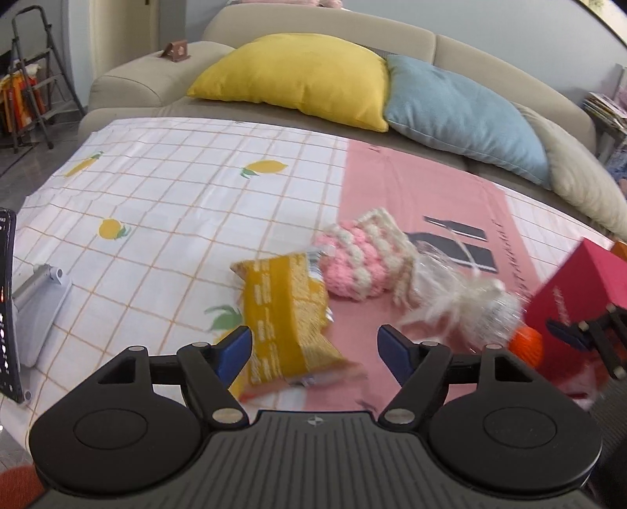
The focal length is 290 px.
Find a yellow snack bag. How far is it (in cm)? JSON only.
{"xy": [286, 317], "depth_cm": 18.9}
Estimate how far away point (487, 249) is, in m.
0.337
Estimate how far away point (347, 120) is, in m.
0.503
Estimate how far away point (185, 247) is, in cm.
27.3
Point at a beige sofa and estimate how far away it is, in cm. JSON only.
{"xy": [157, 74], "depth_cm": 59.0}
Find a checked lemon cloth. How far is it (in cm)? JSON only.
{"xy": [176, 188], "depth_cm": 33.5}
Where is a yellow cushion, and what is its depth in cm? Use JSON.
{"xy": [302, 74], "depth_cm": 48.2}
